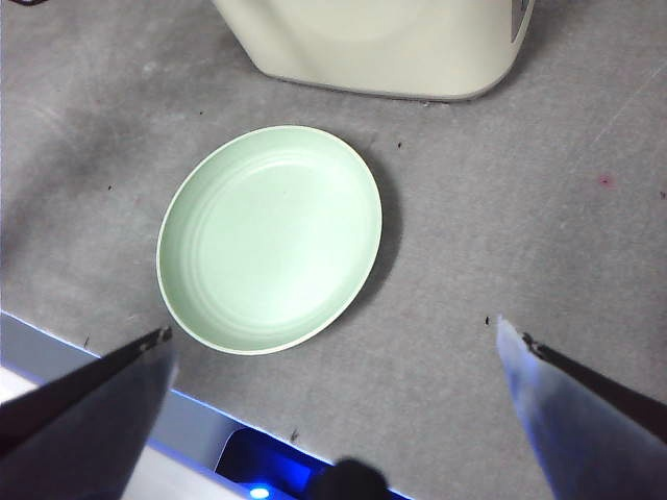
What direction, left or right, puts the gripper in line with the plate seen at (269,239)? left
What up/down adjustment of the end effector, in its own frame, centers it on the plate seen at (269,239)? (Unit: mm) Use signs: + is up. -64
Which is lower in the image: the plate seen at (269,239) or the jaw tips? the jaw tips
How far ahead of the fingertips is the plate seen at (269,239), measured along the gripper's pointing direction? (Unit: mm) 259
